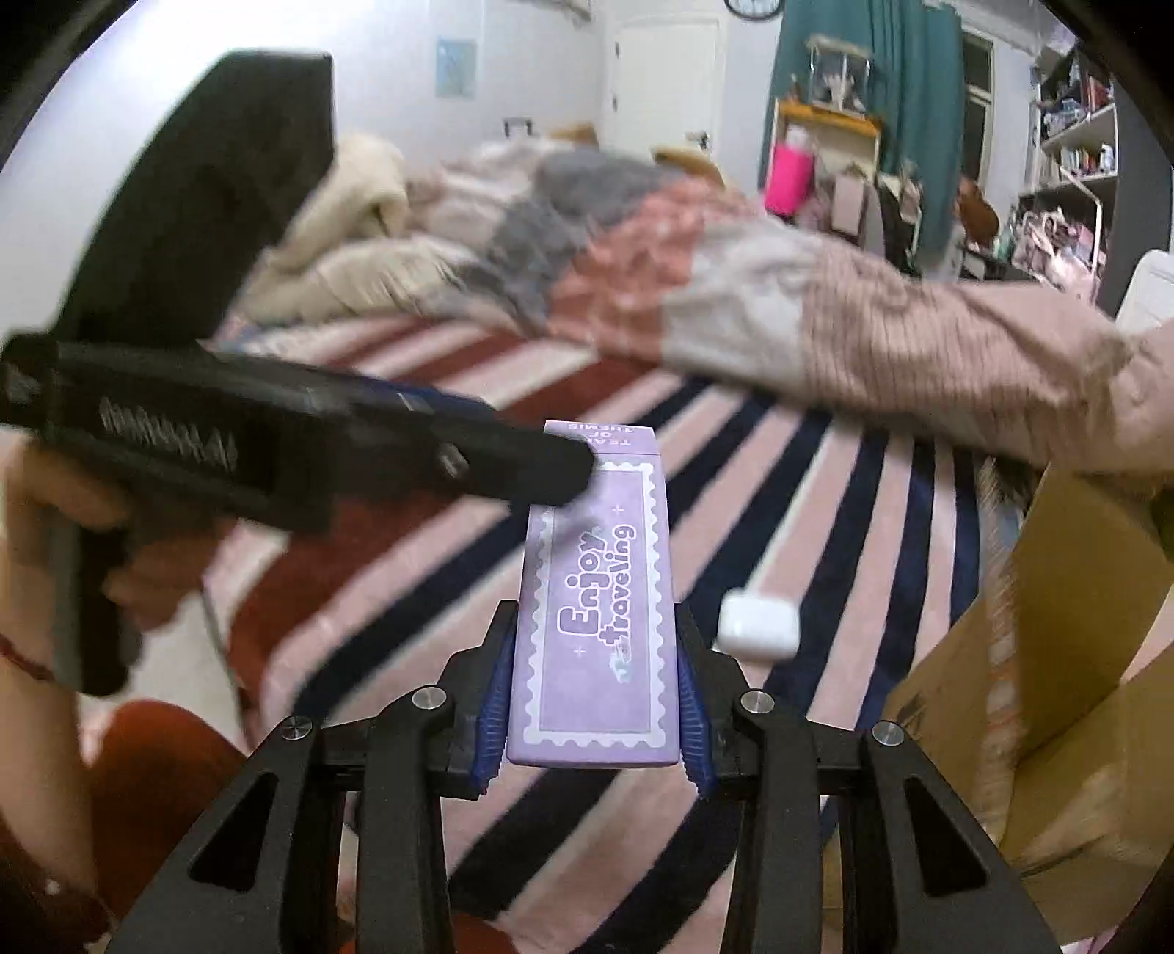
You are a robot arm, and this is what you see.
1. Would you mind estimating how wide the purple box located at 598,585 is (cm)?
Somewhere near 3.6 cm.
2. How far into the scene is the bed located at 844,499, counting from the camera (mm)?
Maybe 366 mm.
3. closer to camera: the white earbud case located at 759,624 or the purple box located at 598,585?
The purple box.
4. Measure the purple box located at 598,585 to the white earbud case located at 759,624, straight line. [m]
The distance is about 0.183 m.
